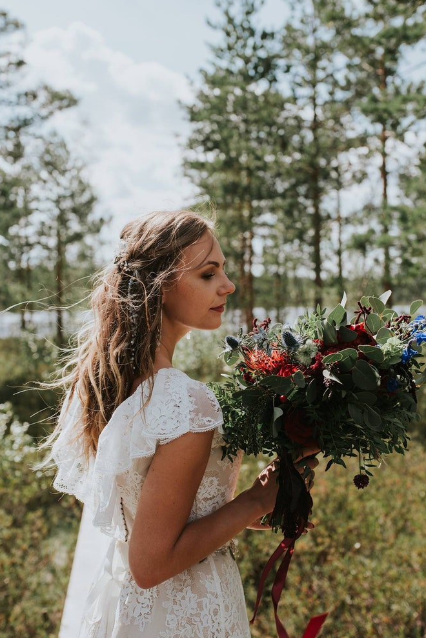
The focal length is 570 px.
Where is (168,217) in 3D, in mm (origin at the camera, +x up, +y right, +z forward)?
(355, -157, 1982)

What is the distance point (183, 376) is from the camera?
179 cm

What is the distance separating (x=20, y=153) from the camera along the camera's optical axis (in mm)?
16350

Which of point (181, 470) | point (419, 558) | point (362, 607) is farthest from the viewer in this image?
point (419, 558)

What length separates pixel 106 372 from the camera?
1.93m

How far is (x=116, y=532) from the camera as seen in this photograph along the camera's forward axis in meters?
1.87

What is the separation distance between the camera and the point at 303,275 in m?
24.1

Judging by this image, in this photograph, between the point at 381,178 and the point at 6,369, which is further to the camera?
the point at 6,369

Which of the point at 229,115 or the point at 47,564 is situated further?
the point at 229,115

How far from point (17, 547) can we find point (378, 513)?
12.2 feet

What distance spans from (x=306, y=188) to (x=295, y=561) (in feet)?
44.8

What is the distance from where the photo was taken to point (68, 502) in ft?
23.2

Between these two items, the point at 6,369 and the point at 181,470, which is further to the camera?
the point at 6,369

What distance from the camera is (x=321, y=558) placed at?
207 inches

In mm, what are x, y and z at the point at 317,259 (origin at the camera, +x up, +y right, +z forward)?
(1662, 2923, 15920)

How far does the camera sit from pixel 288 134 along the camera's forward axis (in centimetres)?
1523

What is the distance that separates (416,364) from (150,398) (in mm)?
803

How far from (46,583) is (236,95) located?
13081 mm

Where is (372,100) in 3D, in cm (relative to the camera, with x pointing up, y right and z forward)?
(429, 313, 1111)

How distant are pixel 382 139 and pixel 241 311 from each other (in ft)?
20.9

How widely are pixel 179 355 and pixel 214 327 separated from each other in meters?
10.7

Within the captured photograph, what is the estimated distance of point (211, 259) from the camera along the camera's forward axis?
1931mm

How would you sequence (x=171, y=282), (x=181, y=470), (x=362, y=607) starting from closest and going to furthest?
(x=181, y=470) < (x=171, y=282) < (x=362, y=607)
